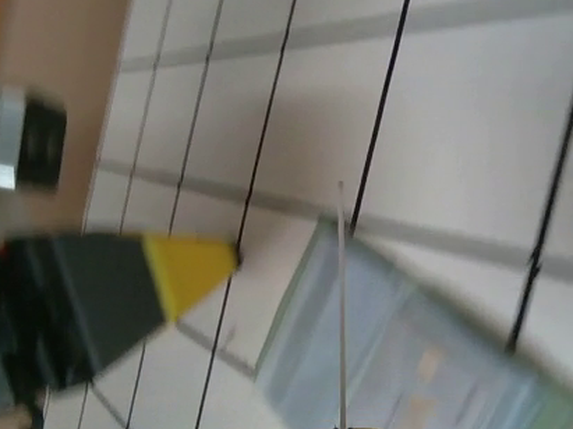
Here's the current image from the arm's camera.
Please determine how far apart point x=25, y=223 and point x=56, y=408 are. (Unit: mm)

395

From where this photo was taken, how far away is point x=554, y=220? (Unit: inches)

7.6

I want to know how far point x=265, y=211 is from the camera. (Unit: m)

0.339

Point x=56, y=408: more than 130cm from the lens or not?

no

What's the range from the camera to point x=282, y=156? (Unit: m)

0.336

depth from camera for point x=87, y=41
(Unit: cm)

65.0

